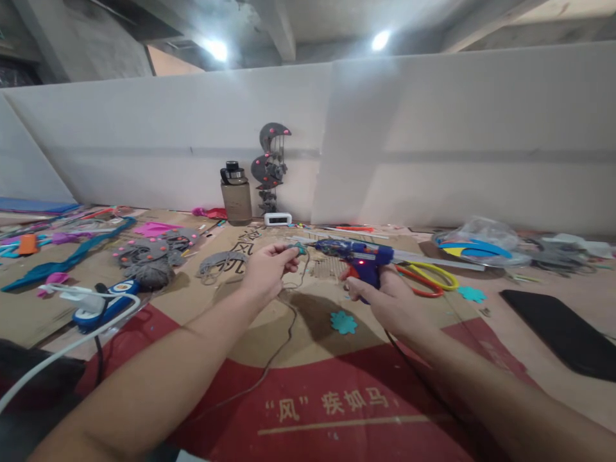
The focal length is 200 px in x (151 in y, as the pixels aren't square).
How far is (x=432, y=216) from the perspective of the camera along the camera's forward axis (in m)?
0.69

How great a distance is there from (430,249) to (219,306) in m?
0.54

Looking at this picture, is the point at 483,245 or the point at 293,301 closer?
the point at 293,301

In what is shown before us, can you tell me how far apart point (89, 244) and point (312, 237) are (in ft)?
1.95

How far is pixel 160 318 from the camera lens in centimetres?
29.4

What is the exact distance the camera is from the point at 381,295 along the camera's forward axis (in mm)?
267

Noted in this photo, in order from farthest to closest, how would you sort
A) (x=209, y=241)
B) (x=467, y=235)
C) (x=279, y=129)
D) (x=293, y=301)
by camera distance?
(x=467, y=235) > (x=209, y=241) > (x=279, y=129) > (x=293, y=301)

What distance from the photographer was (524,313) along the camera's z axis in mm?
434

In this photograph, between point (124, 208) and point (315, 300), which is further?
point (124, 208)

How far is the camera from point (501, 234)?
565 millimetres

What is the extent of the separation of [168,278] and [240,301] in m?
0.20

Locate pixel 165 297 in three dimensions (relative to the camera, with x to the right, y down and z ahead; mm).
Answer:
(-262, 164, 334)

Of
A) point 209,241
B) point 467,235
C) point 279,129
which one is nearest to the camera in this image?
point 279,129

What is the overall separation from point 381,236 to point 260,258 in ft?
1.41

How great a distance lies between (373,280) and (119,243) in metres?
0.62

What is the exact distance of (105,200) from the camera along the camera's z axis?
0.67 meters

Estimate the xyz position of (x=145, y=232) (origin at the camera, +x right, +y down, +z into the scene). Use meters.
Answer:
(-0.476, 0.007, 0.520)

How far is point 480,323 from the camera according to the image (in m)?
0.39

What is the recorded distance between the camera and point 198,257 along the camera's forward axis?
449 mm

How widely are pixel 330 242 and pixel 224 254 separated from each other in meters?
0.28

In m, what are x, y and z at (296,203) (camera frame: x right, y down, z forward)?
(-0.039, -0.112, 0.627)

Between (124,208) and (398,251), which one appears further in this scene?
(124,208)

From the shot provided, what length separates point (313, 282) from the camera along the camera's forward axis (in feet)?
1.37
